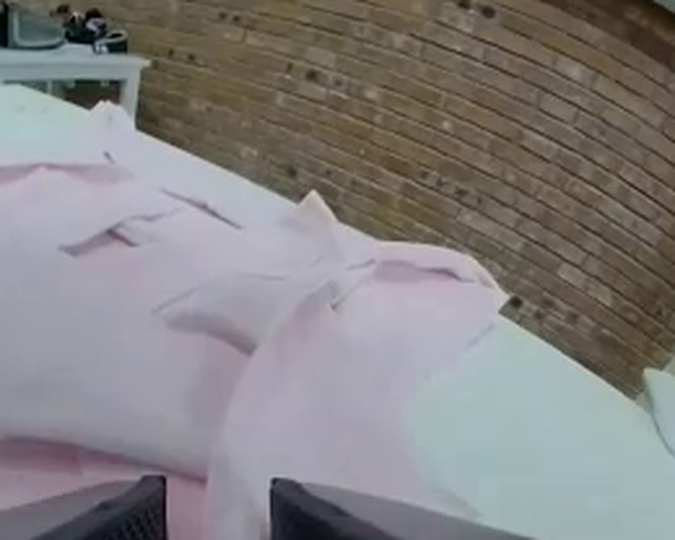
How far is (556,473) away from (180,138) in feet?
5.36

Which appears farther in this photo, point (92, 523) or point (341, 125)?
point (341, 125)

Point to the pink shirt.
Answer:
(27, 302)

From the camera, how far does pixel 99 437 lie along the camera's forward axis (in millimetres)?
126

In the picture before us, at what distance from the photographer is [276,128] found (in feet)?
4.52

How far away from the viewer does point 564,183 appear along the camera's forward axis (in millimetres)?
1178

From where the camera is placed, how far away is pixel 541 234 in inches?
49.46

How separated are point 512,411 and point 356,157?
1169 mm

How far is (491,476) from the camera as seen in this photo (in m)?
0.22

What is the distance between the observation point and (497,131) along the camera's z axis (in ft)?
3.89

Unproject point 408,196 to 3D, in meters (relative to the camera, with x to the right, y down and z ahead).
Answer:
(0.240, -0.244, 1.339)

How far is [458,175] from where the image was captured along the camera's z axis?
49.97 inches

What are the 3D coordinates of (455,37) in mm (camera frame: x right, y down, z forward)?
(377, -679, 1116)

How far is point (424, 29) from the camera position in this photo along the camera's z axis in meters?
1.13

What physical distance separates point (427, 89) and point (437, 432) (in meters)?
1.19

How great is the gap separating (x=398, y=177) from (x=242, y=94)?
2.085 ft

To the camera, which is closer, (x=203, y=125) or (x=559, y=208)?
(x=559, y=208)

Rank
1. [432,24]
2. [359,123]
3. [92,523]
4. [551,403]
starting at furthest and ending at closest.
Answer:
[359,123] > [432,24] > [551,403] > [92,523]
